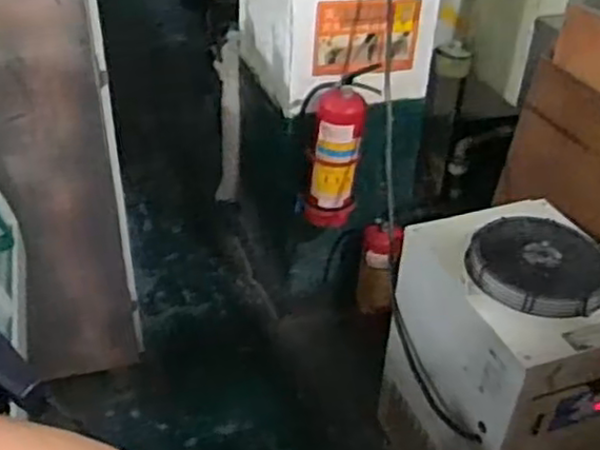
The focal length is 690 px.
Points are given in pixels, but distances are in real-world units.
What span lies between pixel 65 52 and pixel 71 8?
0.11 meters

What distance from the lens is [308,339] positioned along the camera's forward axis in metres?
2.23

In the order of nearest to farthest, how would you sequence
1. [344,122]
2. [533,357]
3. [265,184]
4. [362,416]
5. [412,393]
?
[533,357], [412,393], [344,122], [362,416], [265,184]

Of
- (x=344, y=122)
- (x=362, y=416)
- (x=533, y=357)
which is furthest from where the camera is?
(x=362, y=416)

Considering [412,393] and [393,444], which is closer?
[412,393]

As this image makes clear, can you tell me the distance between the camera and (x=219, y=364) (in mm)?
2232

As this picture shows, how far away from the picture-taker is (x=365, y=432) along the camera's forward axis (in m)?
2.07

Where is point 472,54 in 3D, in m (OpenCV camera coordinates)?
(0.544, -0.539, 2.220)

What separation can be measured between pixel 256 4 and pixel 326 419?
50.53 inches

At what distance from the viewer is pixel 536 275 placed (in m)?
1.45

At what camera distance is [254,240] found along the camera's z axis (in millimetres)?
2867

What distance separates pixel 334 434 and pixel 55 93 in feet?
4.11

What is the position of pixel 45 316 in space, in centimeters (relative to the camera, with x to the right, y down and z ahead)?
(-72.0, 26.1, 193.4)

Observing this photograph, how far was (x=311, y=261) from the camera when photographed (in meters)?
2.34

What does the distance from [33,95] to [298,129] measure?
721 millimetres

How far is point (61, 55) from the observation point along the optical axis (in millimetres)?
1539

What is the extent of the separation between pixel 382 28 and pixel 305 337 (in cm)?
98.2

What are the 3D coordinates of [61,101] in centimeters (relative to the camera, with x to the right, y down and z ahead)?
(-58.0, -29.7, 167.4)

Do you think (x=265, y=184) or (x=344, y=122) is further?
(x=265, y=184)

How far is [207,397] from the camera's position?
2.20 metres

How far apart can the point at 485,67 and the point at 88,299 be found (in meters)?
1.40

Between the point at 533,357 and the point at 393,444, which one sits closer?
the point at 533,357

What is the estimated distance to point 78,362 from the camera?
199.4 cm
